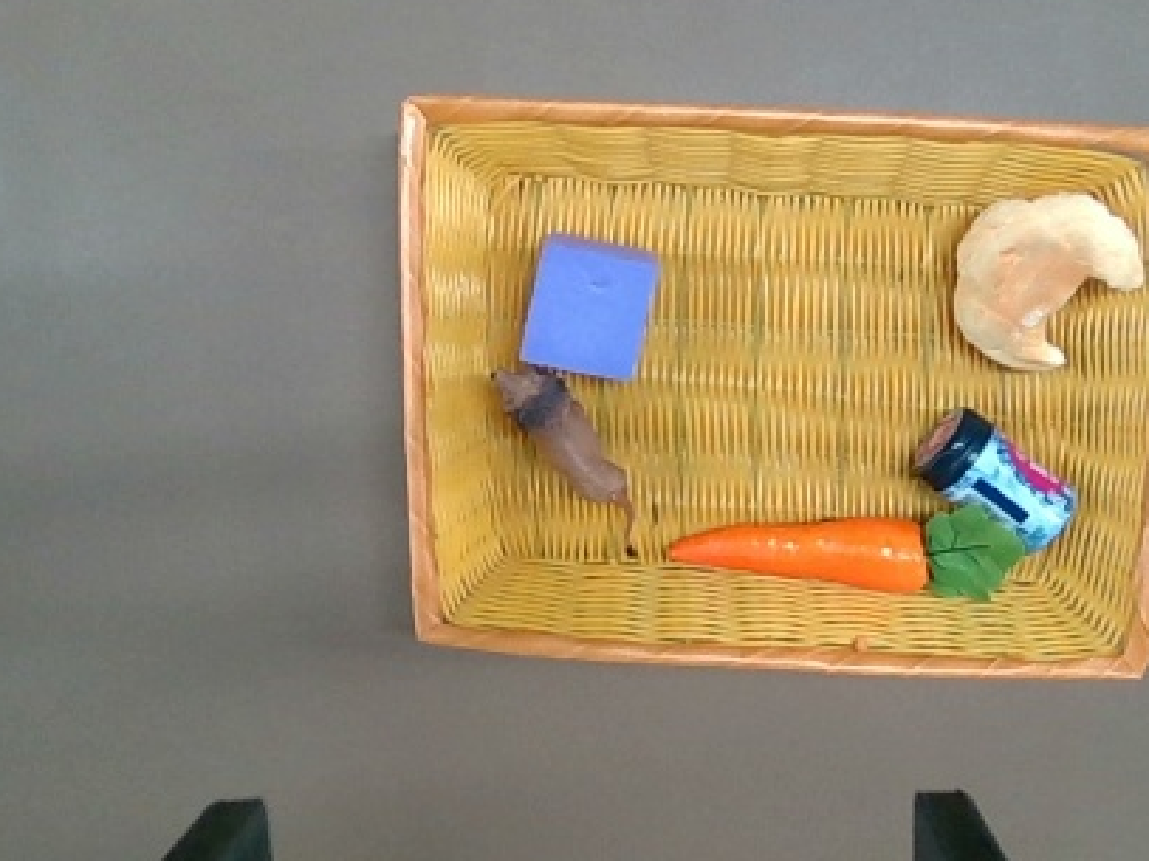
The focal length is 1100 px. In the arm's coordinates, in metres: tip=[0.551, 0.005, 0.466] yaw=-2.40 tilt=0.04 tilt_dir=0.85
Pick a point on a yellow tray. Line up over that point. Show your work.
Yellow tray: pixel (416, 382)
Going straight down, the gripper lands at: (679, 420)
Offset right in the image: about -0.132 m
Offset up in the image: about 0.029 m
Image right, in the arm's axes = (cos(yaw), sin(yaw)) = (cos(-2.40), sin(-2.40)) = (-0.737, -0.675)
Image up, in the arm's axes = (-sin(yaw), cos(yaw)) = (0.675, -0.737)
Move = offset right * image right + offset up * image up = -0.132 * (-0.737, -0.675) + 0.029 * (0.675, -0.737) = (0.117, 0.068) m
Target = tip + move = (0.551, 0.005) + (0.117, 0.068) = (0.668, 0.073) m
Distance to move = sqrt(0.117^2 + 0.068^2) = 0.135 m
Lined up already (within 0.02 m)? 0.135 >= 0.02, so no
